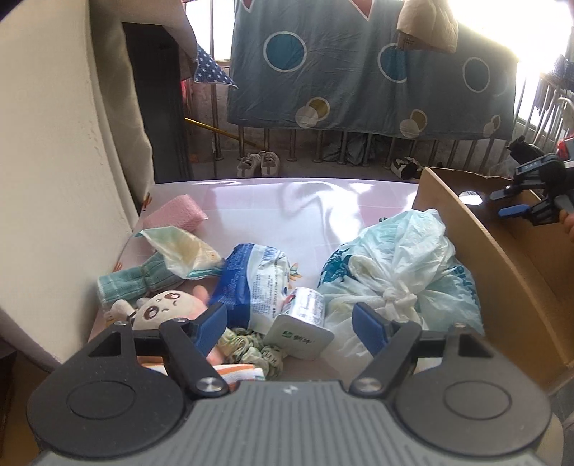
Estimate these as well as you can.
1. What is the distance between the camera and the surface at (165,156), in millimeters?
683 millimeters.
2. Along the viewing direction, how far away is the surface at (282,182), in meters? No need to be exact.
0.55 meters.
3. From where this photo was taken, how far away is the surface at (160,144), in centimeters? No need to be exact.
64 centimeters.
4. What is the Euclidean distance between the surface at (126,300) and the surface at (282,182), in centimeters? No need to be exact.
38 centimeters.
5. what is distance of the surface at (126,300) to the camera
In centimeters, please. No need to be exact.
31 centimeters.
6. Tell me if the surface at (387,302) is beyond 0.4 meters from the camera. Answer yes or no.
No.
